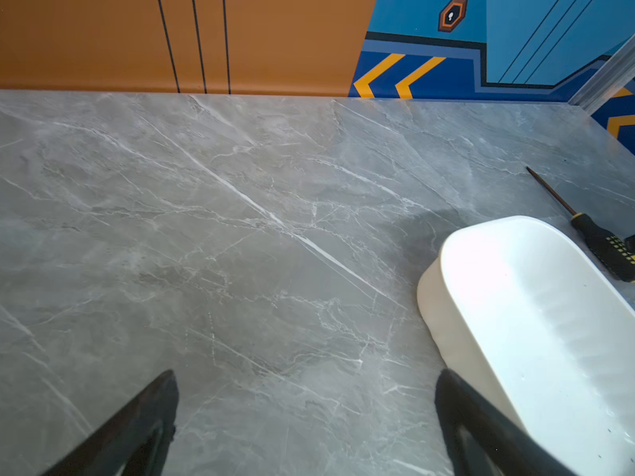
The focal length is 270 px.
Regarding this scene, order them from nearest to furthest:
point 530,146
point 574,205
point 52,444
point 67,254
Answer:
1. point 52,444
2. point 67,254
3. point 574,205
4. point 530,146

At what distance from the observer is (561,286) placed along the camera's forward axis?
278mm

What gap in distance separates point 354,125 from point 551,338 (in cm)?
34.0

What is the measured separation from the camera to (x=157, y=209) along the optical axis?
10.53 inches

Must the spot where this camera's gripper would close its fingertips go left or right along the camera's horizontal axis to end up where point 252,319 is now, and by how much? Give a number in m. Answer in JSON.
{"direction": "left", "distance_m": 0.054}

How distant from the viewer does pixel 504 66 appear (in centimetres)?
51.6

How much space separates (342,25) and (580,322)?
44.1cm

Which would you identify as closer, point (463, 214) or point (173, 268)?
point (173, 268)

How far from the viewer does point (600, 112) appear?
624mm

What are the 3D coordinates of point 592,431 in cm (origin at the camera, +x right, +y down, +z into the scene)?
(24.4, 16.0, 24.4)

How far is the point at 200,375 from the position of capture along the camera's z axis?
205mm

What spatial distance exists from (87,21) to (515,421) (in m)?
0.54

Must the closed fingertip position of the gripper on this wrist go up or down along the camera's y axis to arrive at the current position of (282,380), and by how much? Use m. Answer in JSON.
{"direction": "down", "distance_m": 0.057}

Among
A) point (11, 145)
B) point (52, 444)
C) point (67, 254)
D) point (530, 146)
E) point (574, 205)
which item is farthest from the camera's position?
point (530, 146)

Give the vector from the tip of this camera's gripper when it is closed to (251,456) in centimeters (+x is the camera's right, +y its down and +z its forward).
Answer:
(-4.4, 9.3, 9.3)

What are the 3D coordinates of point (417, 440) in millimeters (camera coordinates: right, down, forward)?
(79, 149, 214)

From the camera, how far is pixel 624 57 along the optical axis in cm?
56.0

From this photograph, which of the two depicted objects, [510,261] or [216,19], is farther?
[216,19]

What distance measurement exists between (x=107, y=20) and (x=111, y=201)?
21.6cm

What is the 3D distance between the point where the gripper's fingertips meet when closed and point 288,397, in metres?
0.14

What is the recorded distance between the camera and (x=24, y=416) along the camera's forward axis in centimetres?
17.3

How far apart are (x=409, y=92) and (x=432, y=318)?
0.42 m

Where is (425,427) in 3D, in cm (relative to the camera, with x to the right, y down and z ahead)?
(8.7, 14.3, 21.9)

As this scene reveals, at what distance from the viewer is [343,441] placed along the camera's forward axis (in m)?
0.20

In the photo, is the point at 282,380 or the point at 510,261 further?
the point at 510,261

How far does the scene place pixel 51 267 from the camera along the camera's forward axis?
0.22 meters

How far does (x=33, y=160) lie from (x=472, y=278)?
480mm
